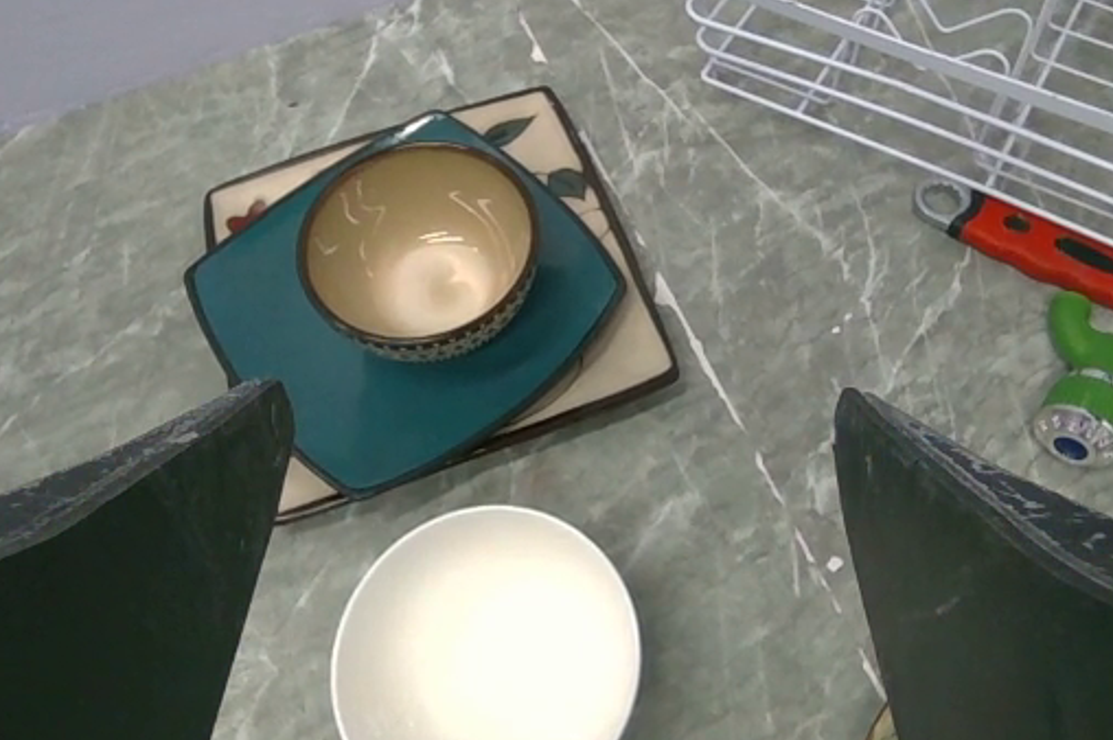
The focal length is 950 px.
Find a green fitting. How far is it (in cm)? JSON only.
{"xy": [1100, 351], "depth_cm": 45.1}
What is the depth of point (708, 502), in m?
0.447
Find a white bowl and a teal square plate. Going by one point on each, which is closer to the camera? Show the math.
White bowl: at (487, 636), depth ≈ 39.8 cm
Teal square plate: at (391, 412), depth ≈ 44.6 cm
Compare the depths: 39.8 < 44.6
Closer: white bowl
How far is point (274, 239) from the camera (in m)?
0.497
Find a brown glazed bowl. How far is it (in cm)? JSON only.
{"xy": [417, 246], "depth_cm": 47.9}
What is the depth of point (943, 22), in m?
0.594
